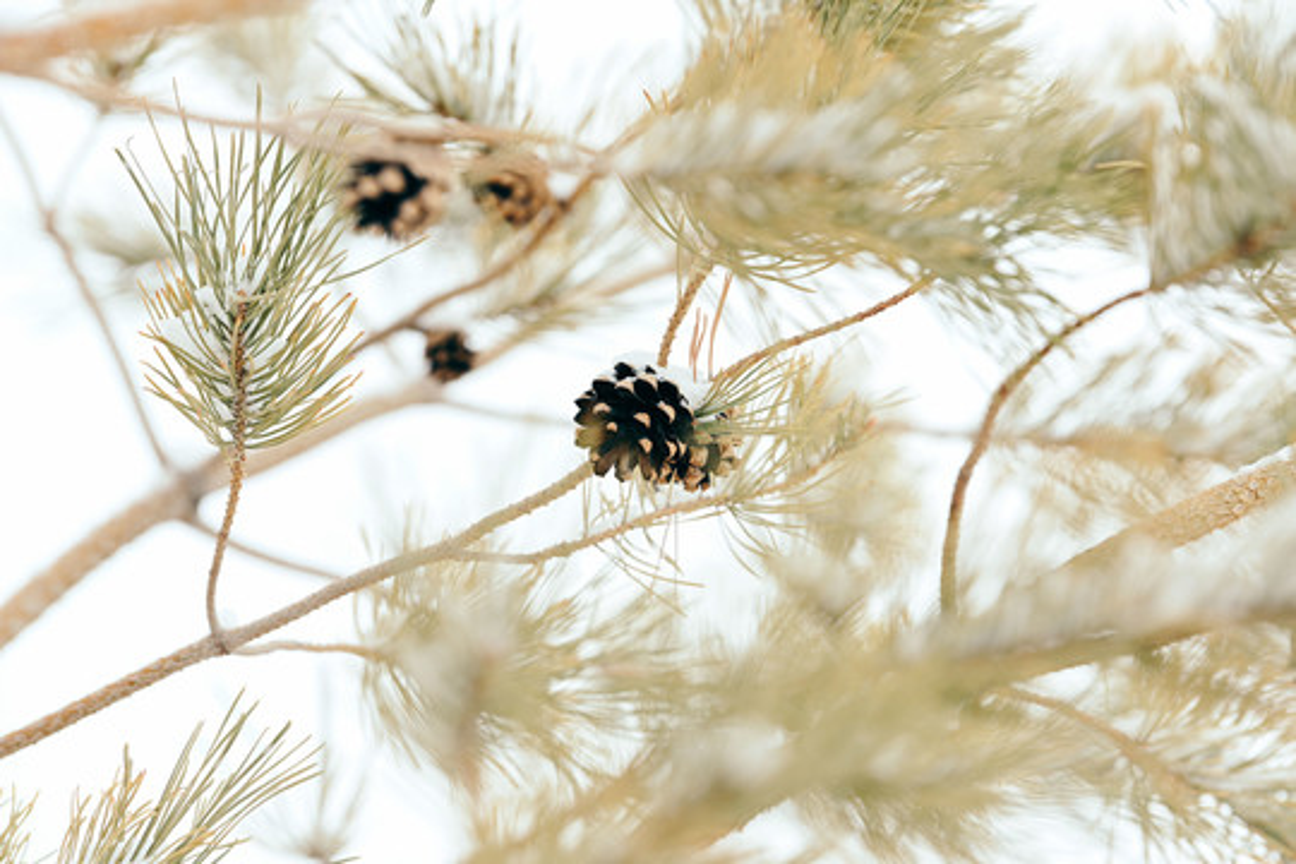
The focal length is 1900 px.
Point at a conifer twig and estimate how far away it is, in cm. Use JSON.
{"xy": [234, 466], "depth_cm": 54.0}
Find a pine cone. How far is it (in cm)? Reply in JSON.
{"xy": [649, 430], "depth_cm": 57.7}
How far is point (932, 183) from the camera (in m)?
0.534
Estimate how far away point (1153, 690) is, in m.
0.594
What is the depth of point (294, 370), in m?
0.529
